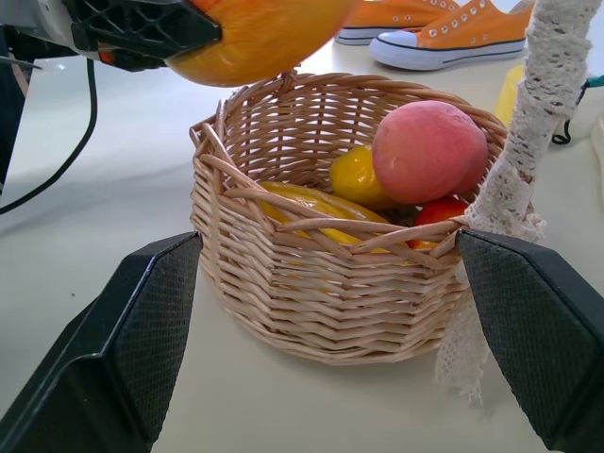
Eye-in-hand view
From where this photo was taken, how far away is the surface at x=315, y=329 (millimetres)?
Approx. 188 millimetres.
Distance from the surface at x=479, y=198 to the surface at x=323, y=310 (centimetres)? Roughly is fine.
Approx. 8 centimetres.
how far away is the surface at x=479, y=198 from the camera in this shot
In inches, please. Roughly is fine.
Approx. 6 inches.
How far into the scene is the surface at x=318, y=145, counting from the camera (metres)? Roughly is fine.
Approx. 0.31 metres.
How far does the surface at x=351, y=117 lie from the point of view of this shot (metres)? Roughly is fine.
Approx. 0.29 metres.
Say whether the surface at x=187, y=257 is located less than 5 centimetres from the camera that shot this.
No.
